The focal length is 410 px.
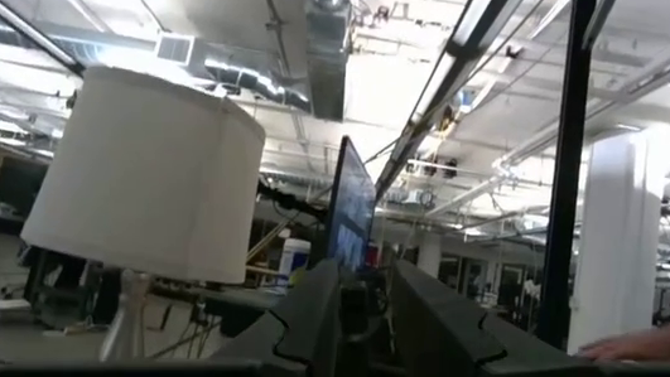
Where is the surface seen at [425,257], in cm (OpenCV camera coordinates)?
(108.4, 83.3, 487.1)

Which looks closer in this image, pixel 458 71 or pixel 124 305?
pixel 124 305

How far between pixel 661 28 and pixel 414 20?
1.635 metres

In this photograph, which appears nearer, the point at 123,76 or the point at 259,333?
the point at 259,333

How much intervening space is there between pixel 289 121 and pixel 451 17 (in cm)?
215.8

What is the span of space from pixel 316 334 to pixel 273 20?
3680 mm

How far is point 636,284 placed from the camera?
3.146m

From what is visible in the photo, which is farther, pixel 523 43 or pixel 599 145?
pixel 599 145

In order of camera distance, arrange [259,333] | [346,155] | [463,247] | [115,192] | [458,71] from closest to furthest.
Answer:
[259,333] → [115,192] → [346,155] → [458,71] → [463,247]

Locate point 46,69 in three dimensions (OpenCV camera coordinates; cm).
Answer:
(-316.7, -129.9, 444.6)

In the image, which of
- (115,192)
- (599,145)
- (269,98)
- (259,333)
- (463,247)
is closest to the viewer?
(259,333)

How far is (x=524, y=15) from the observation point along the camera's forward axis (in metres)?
2.975

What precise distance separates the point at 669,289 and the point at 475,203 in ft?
7.753

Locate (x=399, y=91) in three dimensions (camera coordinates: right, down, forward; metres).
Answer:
(0.616, -0.930, 3.981)

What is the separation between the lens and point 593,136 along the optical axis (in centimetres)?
372.6

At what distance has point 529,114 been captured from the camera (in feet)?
12.739

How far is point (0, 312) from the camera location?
3.088 metres

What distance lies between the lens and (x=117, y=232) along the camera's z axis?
0.415 meters

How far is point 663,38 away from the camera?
283.2 centimetres

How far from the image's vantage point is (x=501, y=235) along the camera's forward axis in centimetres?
485.6

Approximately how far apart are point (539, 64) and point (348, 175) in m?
2.721

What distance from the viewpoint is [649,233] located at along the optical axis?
326.0 centimetres

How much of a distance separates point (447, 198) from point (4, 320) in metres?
4.440
